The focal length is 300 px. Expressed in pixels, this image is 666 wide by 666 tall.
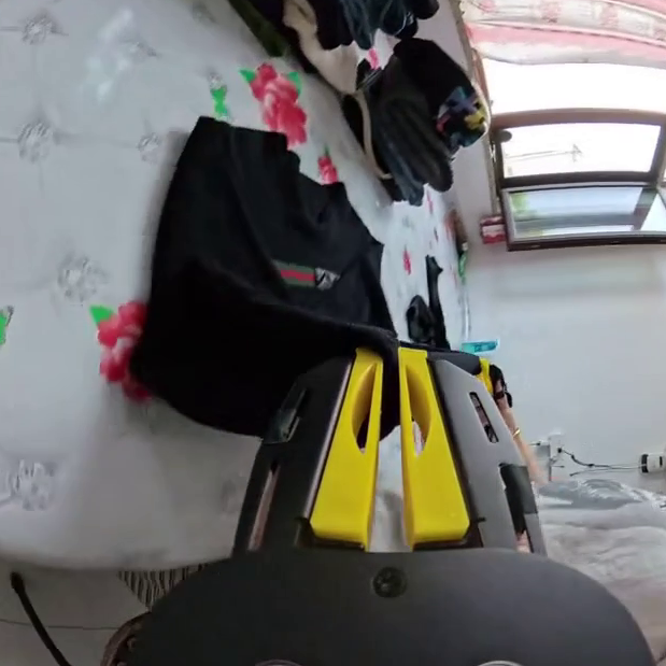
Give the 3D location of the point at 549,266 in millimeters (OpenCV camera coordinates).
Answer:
(1464, -488, 1702)

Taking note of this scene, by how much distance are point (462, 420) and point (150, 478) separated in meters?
0.213

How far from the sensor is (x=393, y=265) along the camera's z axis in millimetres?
696

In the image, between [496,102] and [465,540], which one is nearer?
[465,540]

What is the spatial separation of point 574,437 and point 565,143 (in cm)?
190.6

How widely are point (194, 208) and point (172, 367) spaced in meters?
0.127

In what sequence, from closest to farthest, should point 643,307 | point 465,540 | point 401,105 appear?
point 465,540
point 401,105
point 643,307

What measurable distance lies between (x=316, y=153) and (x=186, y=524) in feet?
1.607

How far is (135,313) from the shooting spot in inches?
7.79

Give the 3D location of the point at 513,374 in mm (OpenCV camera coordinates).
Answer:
(1113, 257, 1638)

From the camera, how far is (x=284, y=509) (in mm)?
64

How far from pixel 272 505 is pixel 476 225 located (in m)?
2.298

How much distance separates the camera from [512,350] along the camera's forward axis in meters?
1.695

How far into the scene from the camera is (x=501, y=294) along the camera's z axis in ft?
6.058

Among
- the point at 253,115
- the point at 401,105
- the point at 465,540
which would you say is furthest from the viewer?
the point at 401,105

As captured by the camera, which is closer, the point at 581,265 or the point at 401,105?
the point at 401,105

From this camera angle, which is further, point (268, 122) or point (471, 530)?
point (268, 122)

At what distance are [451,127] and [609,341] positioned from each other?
1.751 meters

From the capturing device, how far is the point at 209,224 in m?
0.241

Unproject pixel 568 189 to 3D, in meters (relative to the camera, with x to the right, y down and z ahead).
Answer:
(1.581, -1.047, 1.547)

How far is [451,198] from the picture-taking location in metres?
1.779

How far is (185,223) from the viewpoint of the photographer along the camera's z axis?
222mm

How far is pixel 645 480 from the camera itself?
96.3 centimetres
